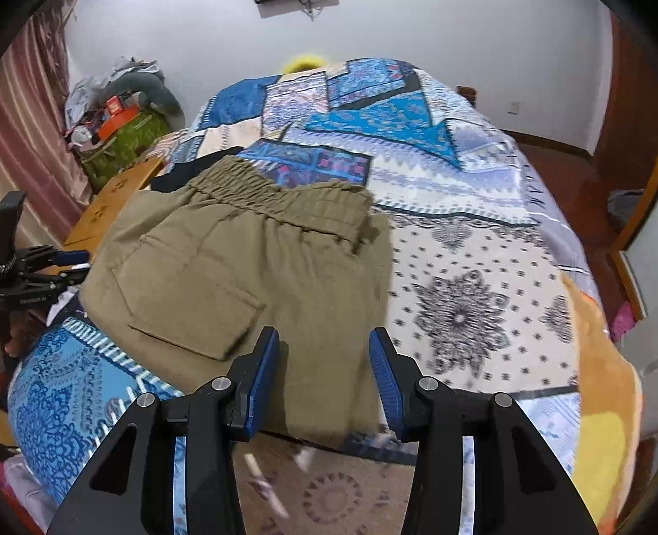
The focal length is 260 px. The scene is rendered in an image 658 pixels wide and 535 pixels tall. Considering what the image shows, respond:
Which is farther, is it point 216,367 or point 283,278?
point 283,278

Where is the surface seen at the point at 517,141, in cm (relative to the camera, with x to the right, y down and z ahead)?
(129.4, -86.4, 125.8)

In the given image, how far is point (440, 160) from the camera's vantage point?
1.063 ft

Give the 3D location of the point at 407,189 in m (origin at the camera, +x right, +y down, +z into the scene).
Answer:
(0.099, -0.100, 0.308)

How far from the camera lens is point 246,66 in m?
1.08

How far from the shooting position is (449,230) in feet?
0.88

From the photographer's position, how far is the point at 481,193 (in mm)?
300

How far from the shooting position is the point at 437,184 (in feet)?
1.00

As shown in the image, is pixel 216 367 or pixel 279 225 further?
pixel 279 225

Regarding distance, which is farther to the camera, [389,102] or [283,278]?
[389,102]

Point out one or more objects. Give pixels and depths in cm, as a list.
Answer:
- cluttered green basket [121, 137]: 95.6 cm
- olive pants [246, 263]: 16.0 cm
- patchwork bedspread [468, 255]: 24.1 cm

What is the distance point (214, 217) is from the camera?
189mm

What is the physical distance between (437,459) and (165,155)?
1053 mm

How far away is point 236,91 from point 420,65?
106.0 cm

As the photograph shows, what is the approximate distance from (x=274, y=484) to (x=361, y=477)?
41 millimetres

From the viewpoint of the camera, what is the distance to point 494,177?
308mm

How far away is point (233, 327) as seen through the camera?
5.17 inches

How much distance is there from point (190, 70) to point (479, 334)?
1.80 metres
